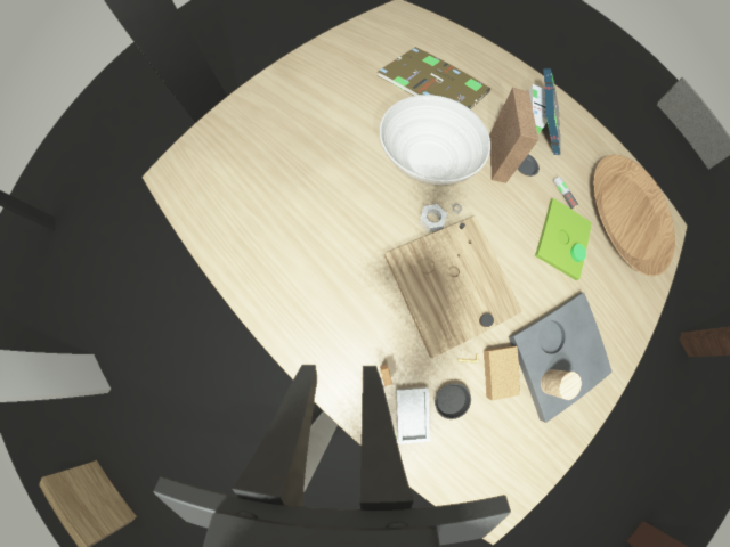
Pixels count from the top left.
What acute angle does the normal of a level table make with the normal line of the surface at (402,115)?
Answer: 63°.
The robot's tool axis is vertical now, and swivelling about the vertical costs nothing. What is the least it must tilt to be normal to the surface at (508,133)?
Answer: 90°.
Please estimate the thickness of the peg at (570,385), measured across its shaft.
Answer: 4 cm.
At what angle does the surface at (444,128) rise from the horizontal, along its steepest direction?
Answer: 52°.
